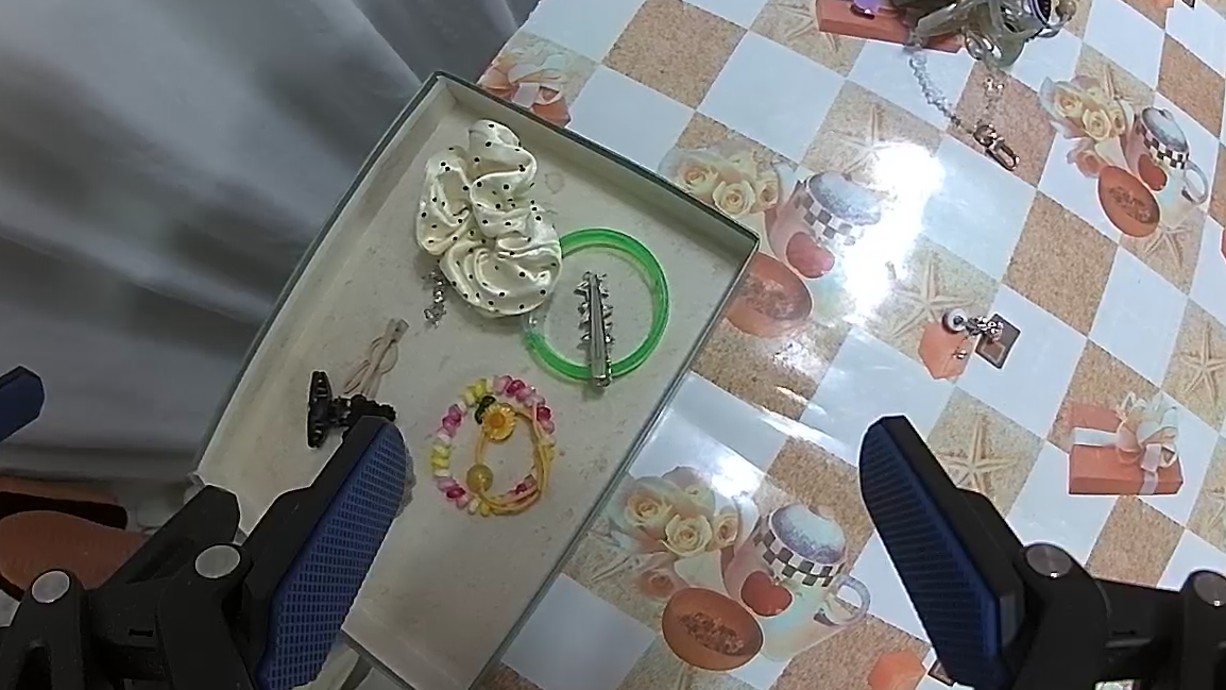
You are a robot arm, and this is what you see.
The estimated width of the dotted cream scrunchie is 2.5 in.
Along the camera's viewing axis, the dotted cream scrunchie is 12.5 in out.
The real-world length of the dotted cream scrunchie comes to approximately 3.6 in.
